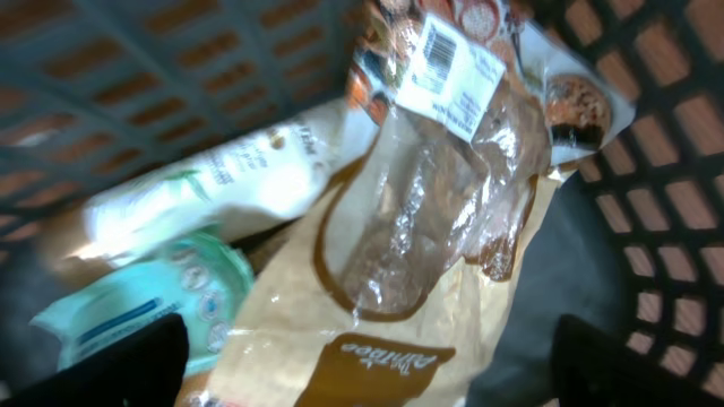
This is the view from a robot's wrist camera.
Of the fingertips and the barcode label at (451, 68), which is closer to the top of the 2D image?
the barcode label at (451, 68)

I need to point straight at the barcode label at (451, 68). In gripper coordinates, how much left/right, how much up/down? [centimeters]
3.9 centimeters to the right, 5.5 centimeters up

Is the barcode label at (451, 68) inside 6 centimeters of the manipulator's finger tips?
no

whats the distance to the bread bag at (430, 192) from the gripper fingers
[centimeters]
about 9.7 centimeters

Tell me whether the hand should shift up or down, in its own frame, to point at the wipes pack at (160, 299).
down

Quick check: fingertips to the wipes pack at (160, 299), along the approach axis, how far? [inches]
about 2.9 inches

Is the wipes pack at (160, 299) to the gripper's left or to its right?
left

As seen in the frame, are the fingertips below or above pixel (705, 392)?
above

